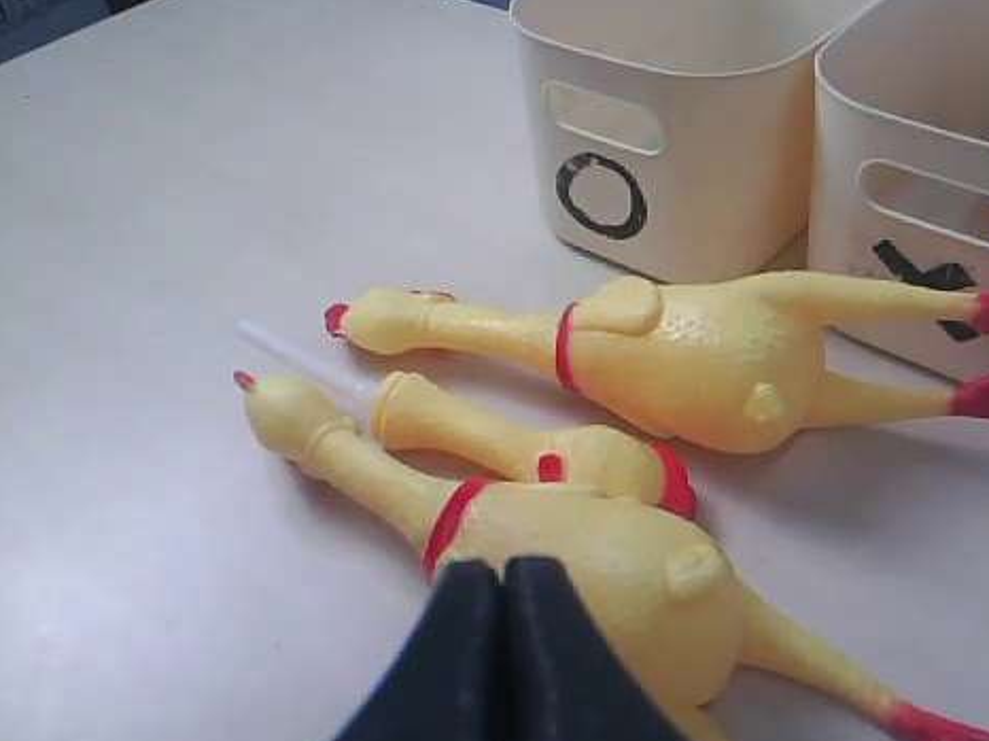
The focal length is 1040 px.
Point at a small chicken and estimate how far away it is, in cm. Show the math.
Location: (714, 366)
Opposite edges: (699, 285), (704, 446)
Size in the image = √((704 − 699)² + (446 − 285)²) = 161 px
Actual size ≈ 7.5 cm
Depth = focal length × actual size ÷ size in the image = 1040 × 7.5 ÷ 161 = 48.4 cm
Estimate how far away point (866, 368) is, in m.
0.553
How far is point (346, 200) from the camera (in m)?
0.733
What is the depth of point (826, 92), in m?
0.494
